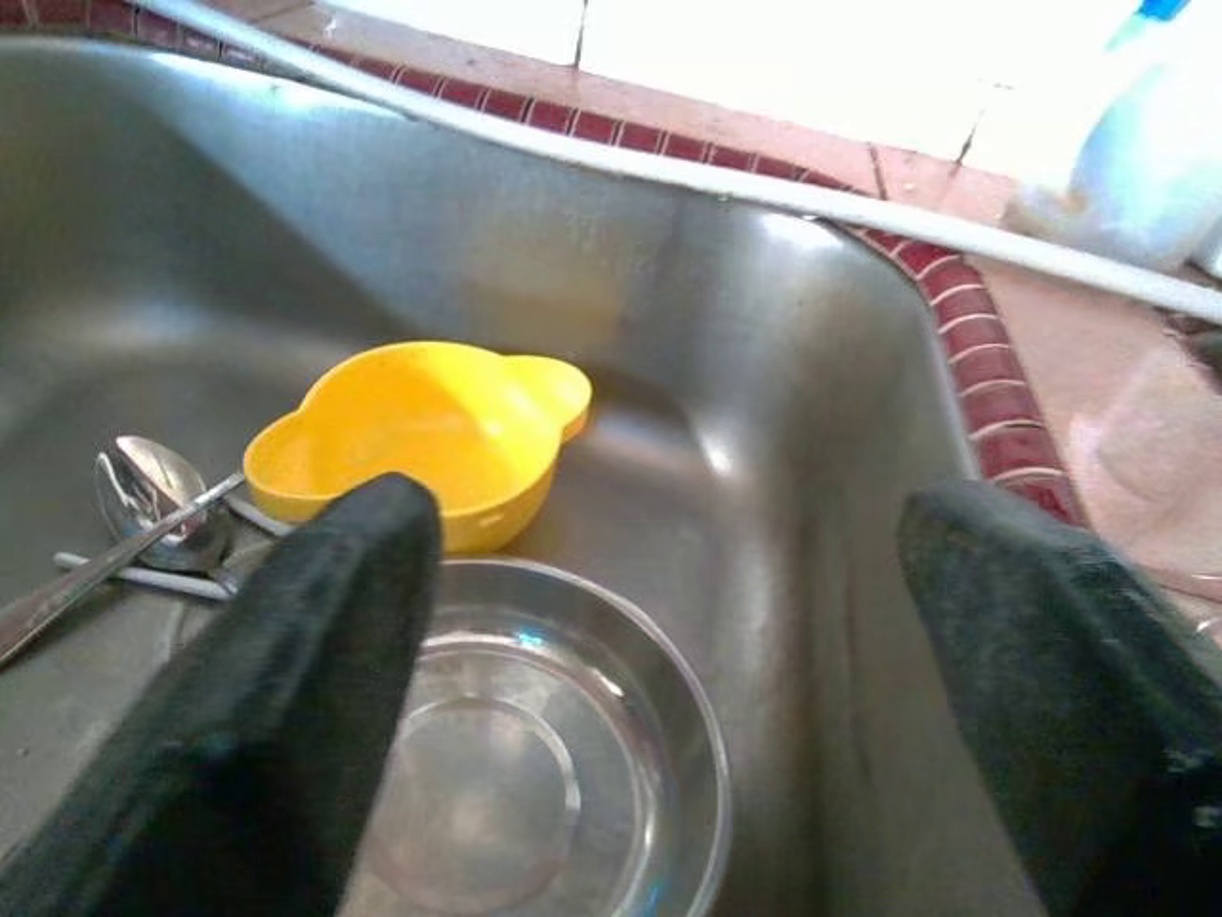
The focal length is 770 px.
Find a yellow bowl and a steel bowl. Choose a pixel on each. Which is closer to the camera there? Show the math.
Yellow bowl: at (421, 444), depth ≈ 34.1 cm
Steel bowl: at (516, 747), depth ≈ 27.1 cm
Compare the depths: 27.1 < 34.1
Closer: steel bowl
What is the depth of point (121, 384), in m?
0.36
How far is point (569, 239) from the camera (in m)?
0.33
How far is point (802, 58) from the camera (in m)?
0.36
